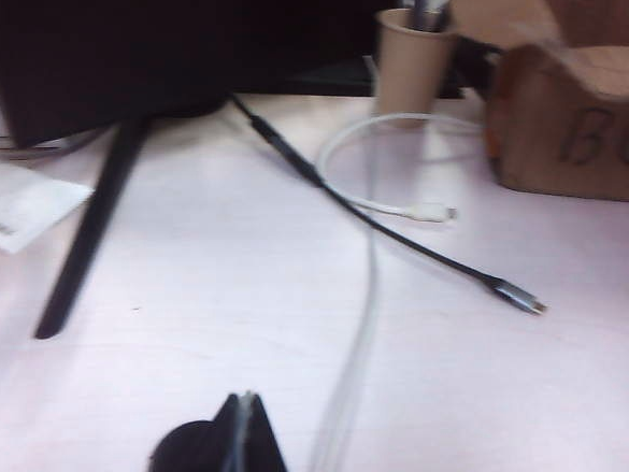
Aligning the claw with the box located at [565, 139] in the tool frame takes 20.3 cm to the right and 4.5 cm down.
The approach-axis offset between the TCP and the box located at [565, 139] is 27.6 cm.
